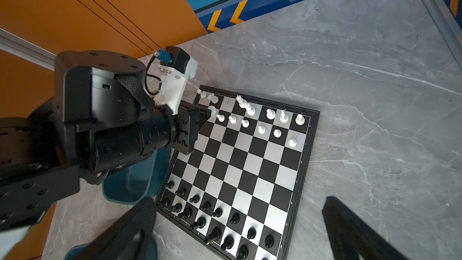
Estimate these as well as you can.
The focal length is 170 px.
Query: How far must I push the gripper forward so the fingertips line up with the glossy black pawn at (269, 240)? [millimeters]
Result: 114
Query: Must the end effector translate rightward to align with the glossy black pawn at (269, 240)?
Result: Yes
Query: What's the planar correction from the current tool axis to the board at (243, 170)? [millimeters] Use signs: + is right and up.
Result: [14, -198]
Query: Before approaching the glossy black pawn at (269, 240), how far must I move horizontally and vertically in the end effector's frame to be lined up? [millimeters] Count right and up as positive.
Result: [58, -254]
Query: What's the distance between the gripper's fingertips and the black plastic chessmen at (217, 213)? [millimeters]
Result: 304
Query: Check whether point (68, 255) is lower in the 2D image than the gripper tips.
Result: Yes
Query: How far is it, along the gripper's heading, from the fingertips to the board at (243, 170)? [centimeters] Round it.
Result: 21
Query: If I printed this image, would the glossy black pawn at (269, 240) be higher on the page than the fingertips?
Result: No
